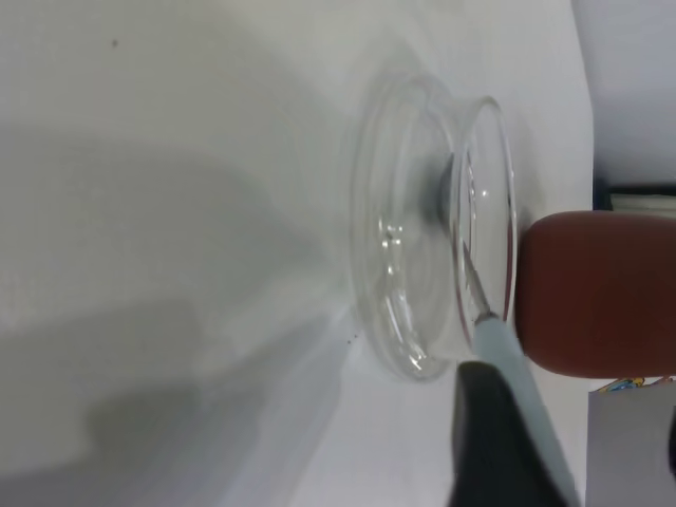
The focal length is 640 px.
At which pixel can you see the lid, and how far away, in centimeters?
[423, 264], 20.8 centimeters

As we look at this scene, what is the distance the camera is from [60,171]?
0.080m

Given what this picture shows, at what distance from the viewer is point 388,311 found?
0.182 meters

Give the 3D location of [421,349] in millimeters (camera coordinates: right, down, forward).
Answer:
(25, 29, 210)

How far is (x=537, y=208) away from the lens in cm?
43.5

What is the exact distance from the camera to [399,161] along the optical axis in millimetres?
186

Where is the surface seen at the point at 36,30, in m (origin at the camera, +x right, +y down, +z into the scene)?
(-0.036, -0.027, 0.077)

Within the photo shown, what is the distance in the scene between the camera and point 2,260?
7.3 cm

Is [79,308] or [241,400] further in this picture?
[241,400]

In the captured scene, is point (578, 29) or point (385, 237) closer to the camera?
point (385, 237)

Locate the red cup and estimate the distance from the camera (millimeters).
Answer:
(596, 292), 327 millimeters

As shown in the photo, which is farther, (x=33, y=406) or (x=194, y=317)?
(x=194, y=317)

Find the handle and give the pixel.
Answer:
(507,359)

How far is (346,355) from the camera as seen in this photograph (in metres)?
0.158

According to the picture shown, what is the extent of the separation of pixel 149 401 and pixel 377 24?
0.383 ft

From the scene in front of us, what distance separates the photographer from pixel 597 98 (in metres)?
0.862

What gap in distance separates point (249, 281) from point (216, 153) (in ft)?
0.080

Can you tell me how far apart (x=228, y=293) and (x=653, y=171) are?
1.210 metres

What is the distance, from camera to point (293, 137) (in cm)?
13.1

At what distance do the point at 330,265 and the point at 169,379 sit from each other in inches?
2.22
